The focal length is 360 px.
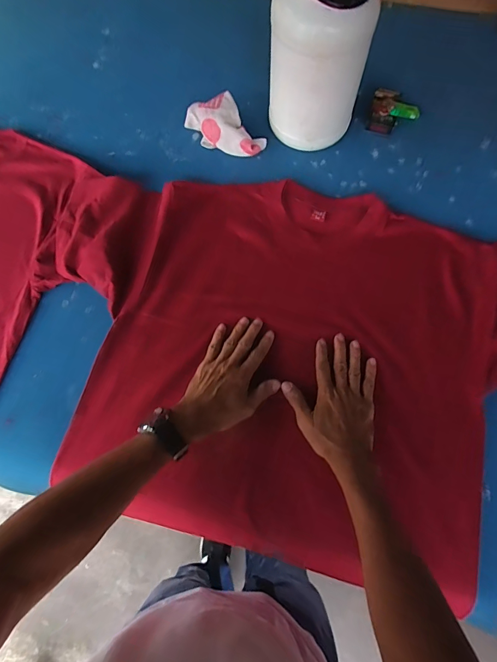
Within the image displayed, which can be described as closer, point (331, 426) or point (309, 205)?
point (331, 426)

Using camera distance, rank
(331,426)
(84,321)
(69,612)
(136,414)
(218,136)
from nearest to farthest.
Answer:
(331,426) < (136,414) < (84,321) < (218,136) < (69,612)

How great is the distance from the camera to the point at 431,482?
469 mm

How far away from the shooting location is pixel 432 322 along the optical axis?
1.802 feet

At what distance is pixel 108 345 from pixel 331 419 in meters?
0.352

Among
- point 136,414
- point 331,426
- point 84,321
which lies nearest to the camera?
point 331,426

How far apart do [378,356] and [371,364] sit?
16 millimetres

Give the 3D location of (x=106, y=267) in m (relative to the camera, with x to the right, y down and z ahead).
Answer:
(-0.229, -0.103, 0.578)

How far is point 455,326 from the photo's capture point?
1.780ft

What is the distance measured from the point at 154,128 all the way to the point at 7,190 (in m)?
0.301

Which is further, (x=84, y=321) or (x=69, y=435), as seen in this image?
(x=84, y=321)

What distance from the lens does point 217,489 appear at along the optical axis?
19.84 inches

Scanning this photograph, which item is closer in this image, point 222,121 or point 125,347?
point 125,347

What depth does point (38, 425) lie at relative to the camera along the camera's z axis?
1.796 ft

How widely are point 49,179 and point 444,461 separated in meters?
0.817

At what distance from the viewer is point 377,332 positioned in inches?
21.69

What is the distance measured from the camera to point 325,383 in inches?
20.26

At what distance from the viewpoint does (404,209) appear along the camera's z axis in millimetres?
642

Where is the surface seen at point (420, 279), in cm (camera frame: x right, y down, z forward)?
(27.9, -8.4, 58.2)

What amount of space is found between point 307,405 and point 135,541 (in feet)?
3.774

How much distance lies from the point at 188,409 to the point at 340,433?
0.664 feet

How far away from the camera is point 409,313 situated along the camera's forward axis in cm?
55.9

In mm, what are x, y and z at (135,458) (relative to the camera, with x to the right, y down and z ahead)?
(-129, 145, 406)
